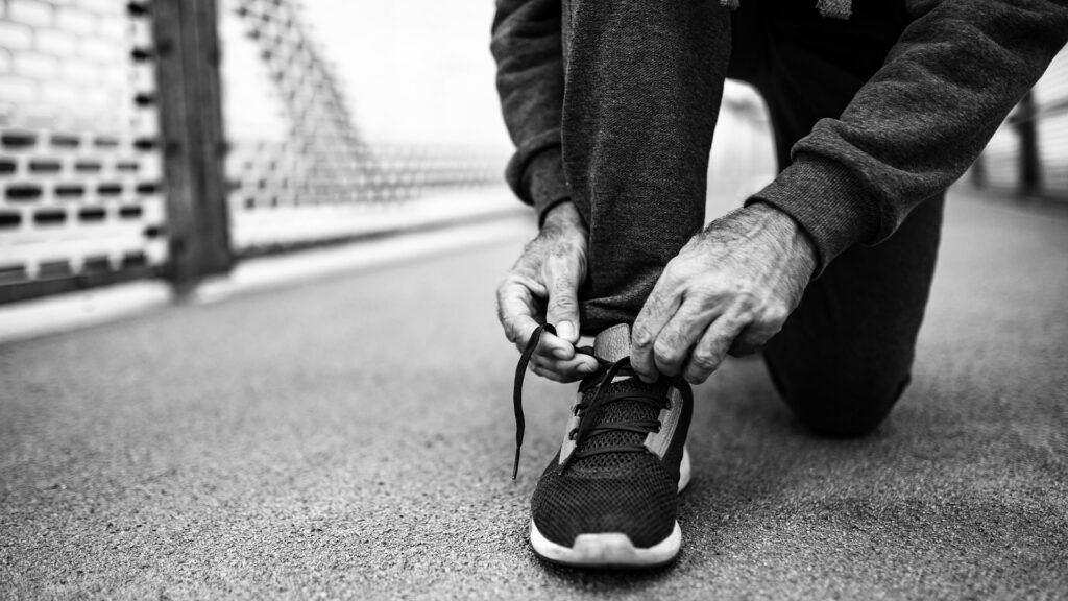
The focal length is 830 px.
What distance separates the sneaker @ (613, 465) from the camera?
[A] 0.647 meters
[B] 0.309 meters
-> [A] 0.647 meters
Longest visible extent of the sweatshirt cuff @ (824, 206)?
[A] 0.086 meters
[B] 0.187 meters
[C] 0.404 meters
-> [A] 0.086 meters
